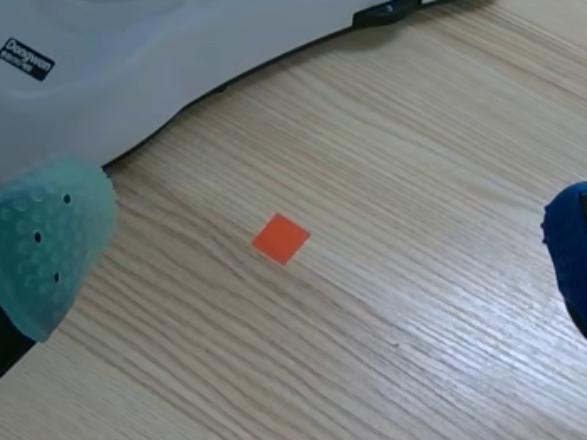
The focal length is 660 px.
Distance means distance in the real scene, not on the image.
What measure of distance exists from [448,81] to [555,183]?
7.9 centimetres

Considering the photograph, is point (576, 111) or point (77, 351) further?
point (576, 111)

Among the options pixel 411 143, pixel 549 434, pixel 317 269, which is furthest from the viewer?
pixel 411 143

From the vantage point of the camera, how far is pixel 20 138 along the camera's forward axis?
287mm

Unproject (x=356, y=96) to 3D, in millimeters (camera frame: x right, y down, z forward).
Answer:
(33, -64, 338)

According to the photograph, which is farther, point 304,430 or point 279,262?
point 279,262

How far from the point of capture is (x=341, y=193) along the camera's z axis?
0.314m

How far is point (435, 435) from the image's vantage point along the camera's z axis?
265mm

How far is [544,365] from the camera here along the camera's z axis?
27.6 cm

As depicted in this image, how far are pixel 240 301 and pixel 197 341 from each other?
0.080 feet

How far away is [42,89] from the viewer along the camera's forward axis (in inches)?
10.87

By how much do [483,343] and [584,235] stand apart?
0.188 metres

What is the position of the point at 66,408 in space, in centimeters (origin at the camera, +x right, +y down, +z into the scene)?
(-8.8, 7.4, 27.4)

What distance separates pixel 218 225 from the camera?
30.7cm

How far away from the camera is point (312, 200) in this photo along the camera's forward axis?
1.025 ft

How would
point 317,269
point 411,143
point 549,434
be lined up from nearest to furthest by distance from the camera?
point 549,434
point 317,269
point 411,143

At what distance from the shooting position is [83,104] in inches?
10.90

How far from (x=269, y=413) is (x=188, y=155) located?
5.04 inches

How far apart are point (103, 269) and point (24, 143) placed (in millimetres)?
62

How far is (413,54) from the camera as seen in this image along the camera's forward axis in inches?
13.78

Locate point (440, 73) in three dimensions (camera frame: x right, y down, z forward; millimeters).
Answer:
(79, -79, 345)

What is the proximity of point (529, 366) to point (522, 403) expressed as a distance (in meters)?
0.016
